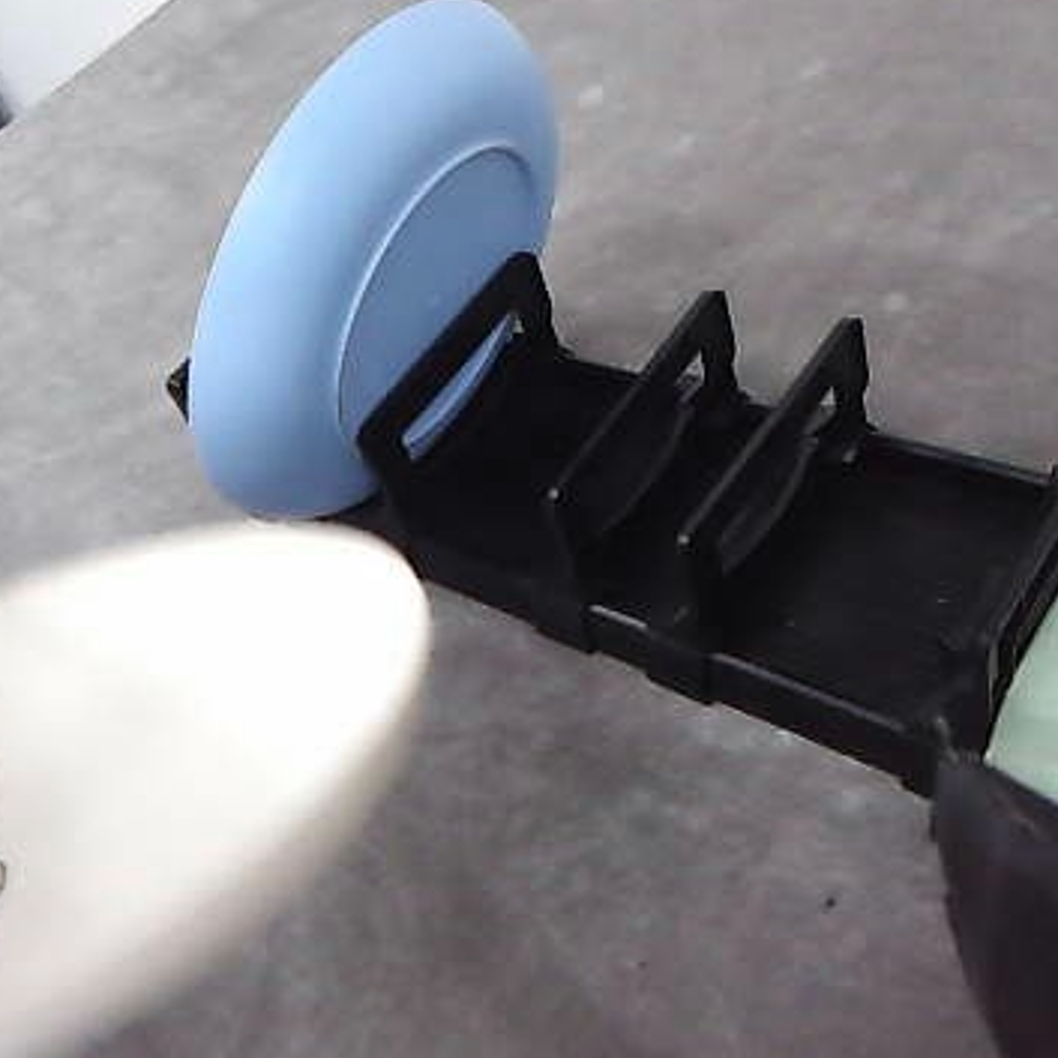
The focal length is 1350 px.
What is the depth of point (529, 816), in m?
0.434
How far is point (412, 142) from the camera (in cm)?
42.1
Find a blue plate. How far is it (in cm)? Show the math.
Pixel: (406, 181)
Edges: (210, 478), (516, 34)
Size in pixels = √((516 − 210)² + (478 − 34)²) = 539 px
Actual size ≈ 18.1 cm
Depth = focal length × actual size / size in pixels = 1350 × 18.1 / 539 = 45.3 cm
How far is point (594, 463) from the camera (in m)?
0.434
